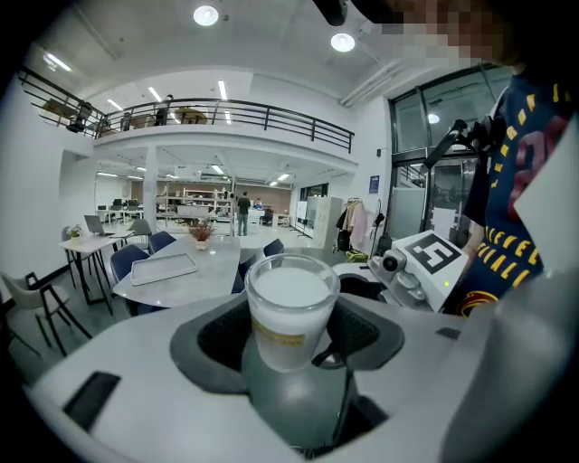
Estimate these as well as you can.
**Question:** How distant is the cup seen at column 288, row 307 from point column 222, row 264 (m)? No need to be exact.
**Answer:** 0.9 meters.

**Question:** How far apart are point column 339, row 254 and point column 330, row 202 in real space, point to point (m)? No need to be exact.
**Answer:** 1.6 meters.

**Question:** Order point column 222, row 264 and the cup seen at column 288, row 307 by distance to the camera: which is closest?
**Answer:** The cup seen at column 288, row 307.

**Question:** Camera distance of point column 240, row 209 (m)? No need to be exact.
**Answer:** 5.2 meters.

**Question:** I wonder if point column 302, row 242 is further away from the camera than point column 346, row 218.
**Answer:** Yep.

